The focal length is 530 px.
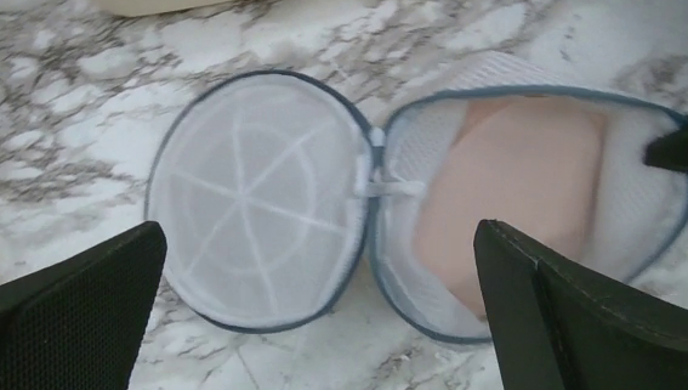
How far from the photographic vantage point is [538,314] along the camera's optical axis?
0.347 ft

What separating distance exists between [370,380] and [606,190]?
19.1 centimetres

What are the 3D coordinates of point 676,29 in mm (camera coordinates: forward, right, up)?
(422, 275, 136)

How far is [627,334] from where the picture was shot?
0.240 ft

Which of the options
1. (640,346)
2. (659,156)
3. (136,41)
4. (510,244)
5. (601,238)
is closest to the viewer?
(640,346)

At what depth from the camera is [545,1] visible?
0.411 m

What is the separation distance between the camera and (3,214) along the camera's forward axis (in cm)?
34.1

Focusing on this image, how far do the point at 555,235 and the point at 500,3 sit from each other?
0.204 meters

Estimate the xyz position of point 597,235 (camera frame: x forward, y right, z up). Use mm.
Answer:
(293, 142, -22)

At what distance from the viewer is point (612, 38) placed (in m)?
0.414

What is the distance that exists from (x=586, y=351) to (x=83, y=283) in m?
0.092

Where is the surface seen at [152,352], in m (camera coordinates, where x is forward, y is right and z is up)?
(0.342, -0.123, -0.101)

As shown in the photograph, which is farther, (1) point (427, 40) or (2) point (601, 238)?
(1) point (427, 40)

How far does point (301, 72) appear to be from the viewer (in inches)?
14.78

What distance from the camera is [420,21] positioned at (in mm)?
395

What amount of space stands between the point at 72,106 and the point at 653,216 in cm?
36.5

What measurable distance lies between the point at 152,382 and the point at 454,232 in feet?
0.703

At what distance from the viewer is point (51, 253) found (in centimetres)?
34.2

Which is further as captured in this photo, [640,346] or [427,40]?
[427,40]

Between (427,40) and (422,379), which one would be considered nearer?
(422,379)

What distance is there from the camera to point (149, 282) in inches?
5.50

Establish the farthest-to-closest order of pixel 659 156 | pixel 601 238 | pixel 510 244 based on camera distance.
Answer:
1. pixel 601 238
2. pixel 659 156
3. pixel 510 244

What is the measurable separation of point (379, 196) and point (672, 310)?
197 mm
